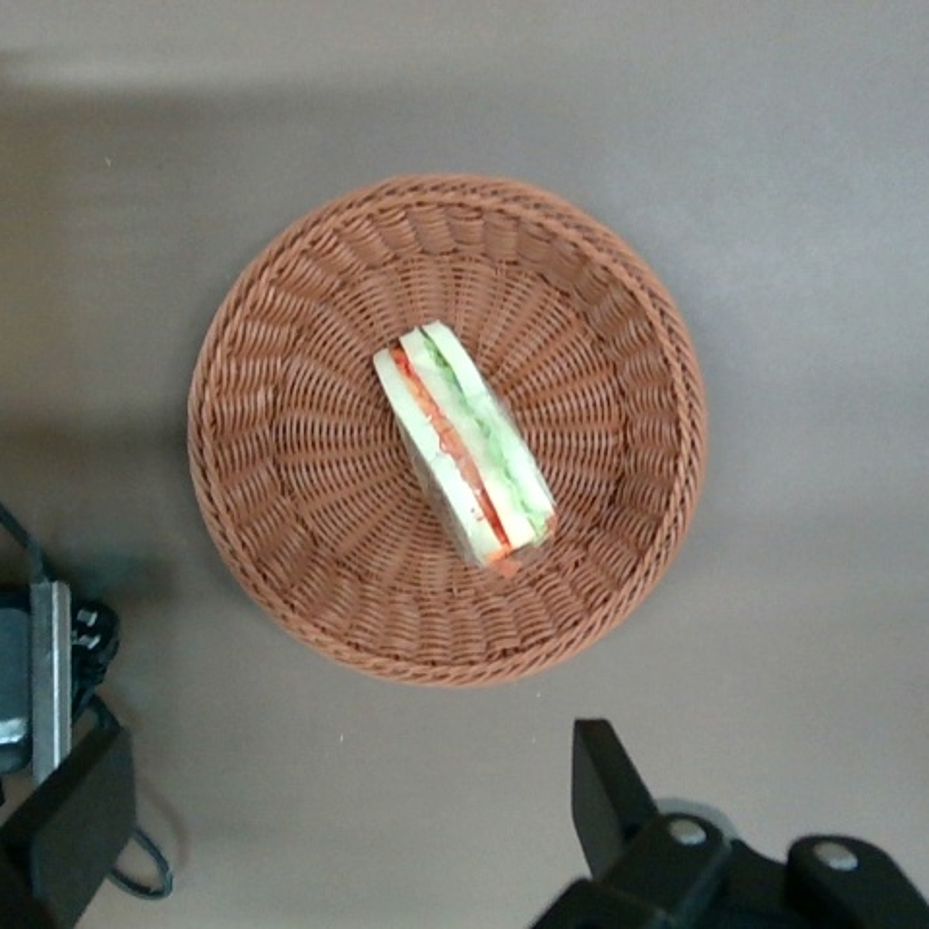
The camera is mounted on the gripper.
<question>what depth is the sandwich at
Roughly is fine. Answer "NOT_FOUND" if you can't see it.</question>
<answer>Roughly 39 cm from the viewpoint.</answer>
<question>Point to the round reddish-brown basket. Answer "NOT_FOUND" if you can't see it.</question>
<answer>x=258, y=486</answer>
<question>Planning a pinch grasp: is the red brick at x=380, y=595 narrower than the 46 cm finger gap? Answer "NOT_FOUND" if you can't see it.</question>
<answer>NOT_FOUND</answer>
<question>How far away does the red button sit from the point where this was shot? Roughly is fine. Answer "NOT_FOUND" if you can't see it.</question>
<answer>NOT_FOUND</answer>
